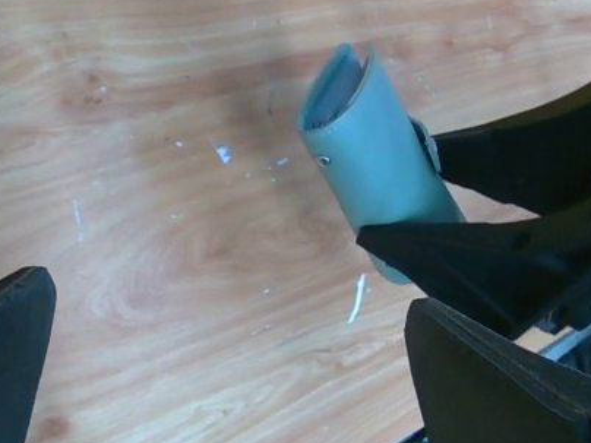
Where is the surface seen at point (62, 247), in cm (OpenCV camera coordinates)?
(-11.7, 1.3, 30.4)

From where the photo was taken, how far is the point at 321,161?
295 millimetres

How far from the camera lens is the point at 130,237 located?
1.070 ft

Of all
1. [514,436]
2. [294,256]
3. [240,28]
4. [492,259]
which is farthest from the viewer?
[294,256]

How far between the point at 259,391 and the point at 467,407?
0.907 ft

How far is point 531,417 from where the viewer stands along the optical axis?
0.092 m

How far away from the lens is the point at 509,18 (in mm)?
518

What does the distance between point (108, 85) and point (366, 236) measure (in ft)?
0.495

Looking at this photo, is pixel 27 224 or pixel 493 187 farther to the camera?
pixel 493 187

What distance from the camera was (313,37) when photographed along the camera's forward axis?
399mm

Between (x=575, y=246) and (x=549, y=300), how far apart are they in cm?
3.3

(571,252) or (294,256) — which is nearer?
(571,252)

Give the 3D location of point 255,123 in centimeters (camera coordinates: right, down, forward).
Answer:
(-2.5, -5.8, 37.3)

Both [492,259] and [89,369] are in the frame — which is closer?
[492,259]

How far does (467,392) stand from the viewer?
0.374 ft

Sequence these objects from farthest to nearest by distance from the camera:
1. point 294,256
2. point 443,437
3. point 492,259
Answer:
point 294,256, point 492,259, point 443,437

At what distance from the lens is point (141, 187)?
12.95 inches

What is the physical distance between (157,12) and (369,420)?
0.292m

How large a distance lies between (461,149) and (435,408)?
0.207 m

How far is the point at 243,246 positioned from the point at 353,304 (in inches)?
3.72

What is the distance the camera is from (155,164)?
33.4cm

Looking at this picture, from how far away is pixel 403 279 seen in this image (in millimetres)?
331

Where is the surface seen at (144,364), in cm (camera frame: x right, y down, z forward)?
(-8.2, 7.7, 33.2)
